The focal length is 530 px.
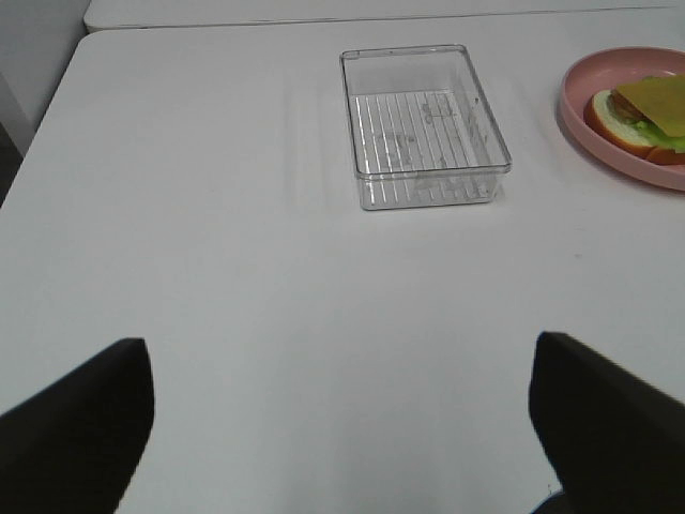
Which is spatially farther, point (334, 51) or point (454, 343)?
point (334, 51)

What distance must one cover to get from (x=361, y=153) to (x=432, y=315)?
0.193m

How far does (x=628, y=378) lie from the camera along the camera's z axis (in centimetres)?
9.5

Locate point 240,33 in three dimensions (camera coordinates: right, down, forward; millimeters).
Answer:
(-128, -255, 677)

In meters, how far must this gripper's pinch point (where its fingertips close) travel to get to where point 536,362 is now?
0.044

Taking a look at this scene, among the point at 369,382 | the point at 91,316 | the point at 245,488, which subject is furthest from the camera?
the point at 91,316

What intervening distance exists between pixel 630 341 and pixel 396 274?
0.586ft

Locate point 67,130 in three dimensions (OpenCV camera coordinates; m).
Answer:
(-0.285, -0.108, 0.557)

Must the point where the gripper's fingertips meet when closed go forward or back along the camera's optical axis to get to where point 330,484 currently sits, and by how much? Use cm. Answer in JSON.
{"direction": "forward", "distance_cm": 21.0}

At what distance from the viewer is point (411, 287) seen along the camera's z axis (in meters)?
0.425

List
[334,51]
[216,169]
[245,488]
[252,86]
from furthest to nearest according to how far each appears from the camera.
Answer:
[334,51], [252,86], [216,169], [245,488]

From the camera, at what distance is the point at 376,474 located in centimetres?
33.3

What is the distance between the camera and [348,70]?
56.8cm

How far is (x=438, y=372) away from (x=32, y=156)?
443 millimetres

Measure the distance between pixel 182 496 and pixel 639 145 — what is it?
479mm

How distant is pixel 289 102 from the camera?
0.584 metres

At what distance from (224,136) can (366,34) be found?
9.79 inches

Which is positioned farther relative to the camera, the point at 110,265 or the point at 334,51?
the point at 334,51

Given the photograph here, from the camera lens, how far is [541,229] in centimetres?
46.4

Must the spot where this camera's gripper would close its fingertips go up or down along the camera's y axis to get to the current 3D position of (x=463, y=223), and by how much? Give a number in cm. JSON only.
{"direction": "up", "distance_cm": 4.1}

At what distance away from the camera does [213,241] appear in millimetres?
458

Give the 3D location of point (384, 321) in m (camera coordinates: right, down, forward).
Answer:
(0.034, 0.068, 0.405)

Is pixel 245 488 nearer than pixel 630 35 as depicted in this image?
Yes

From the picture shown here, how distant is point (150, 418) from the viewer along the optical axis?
0.119 m

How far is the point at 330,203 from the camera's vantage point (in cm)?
48.6

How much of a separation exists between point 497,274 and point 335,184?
0.557 ft

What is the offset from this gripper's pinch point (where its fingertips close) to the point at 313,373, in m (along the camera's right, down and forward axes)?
(-0.020, 0.068, 0.258)
